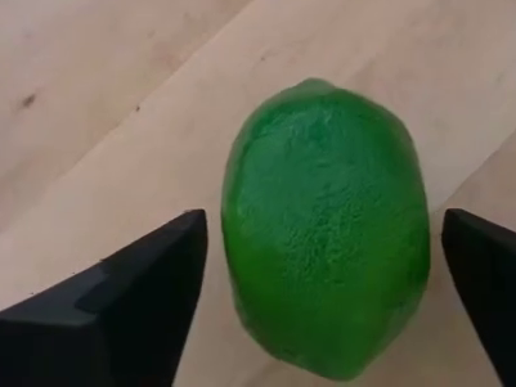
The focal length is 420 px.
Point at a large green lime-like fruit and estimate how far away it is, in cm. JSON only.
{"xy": [324, 215], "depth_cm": 8.1}
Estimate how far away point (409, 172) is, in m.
0.09
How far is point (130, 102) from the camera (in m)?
0.14
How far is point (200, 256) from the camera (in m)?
0.10
